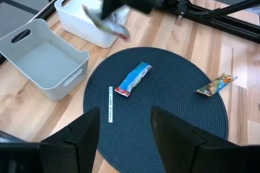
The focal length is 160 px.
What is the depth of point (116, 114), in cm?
39.7
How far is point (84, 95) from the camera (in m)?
0.414
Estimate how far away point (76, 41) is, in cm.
50.3
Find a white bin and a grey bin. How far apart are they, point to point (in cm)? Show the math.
White bin: pixel (77, 28), depth: about 47.7 cm
Grey bin: pixel (45, 58), depth: about 45.6 cm
Difference across the image: about 12.8 cm
Depth difference = 47.7 - 45.6 = 2.1 cm
Distance = sqrt(difference across the image^2 + depth difference^2) = sqrt(12.8^2 + 2.1^2) = 13.0 cm
